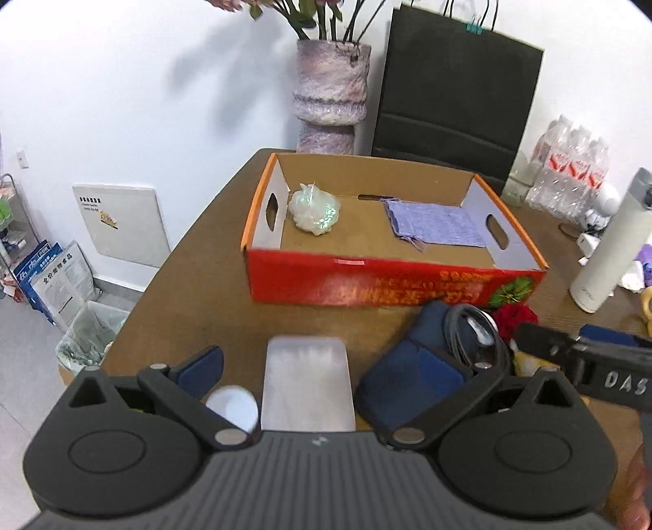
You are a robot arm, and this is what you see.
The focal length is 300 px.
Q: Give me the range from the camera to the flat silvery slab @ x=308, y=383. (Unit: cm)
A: 20.6 cm or so.
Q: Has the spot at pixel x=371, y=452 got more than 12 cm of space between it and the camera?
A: No.
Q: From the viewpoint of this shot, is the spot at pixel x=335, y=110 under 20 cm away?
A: No.
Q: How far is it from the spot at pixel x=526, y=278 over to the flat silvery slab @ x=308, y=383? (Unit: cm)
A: Approximately 25.3 cm.
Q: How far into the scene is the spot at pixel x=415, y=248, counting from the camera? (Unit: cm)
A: That's 38.7 cm.
